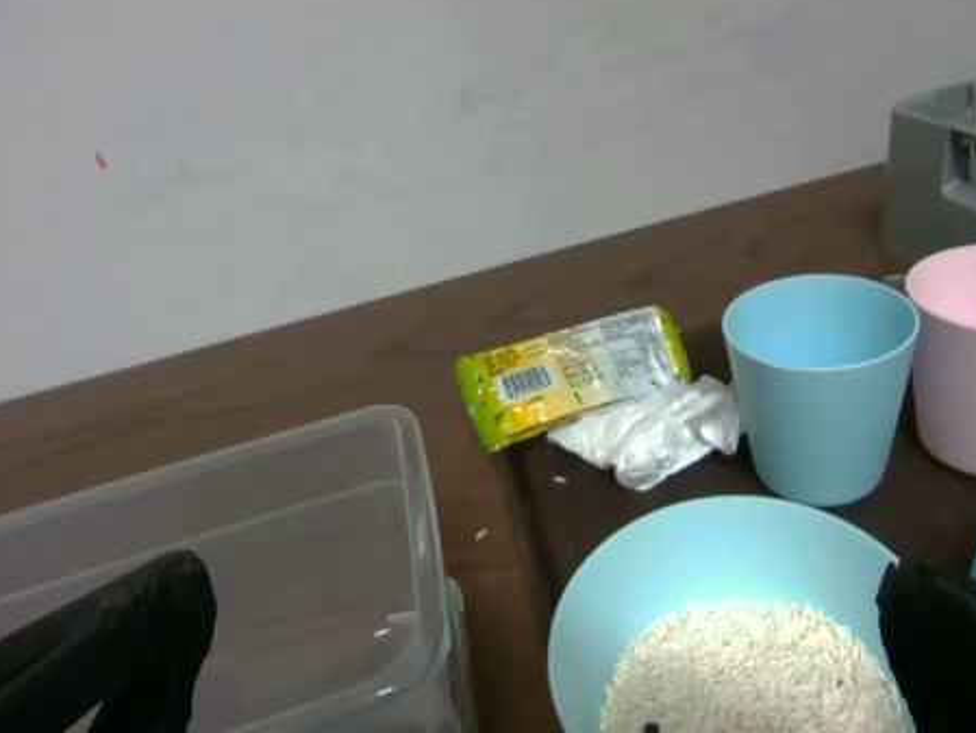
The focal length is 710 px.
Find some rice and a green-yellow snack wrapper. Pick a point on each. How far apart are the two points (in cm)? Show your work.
Rice: pixel (737, 666), depth ≈ 24.1 cm
Green-yellow snack wrapper: pixel (535, 381), depth ≈ 38.0 cm
Offset across the image ≈ 11.6 cm
Depth offset = 38.0 − 24.1 = 13.9 cm
Total distance = √(offset across the image² + depth offset²) = √(11.6² + 13.9²) = 18.1 cm
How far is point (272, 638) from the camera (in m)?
0.31
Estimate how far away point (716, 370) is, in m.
0.42
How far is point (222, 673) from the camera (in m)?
0.29
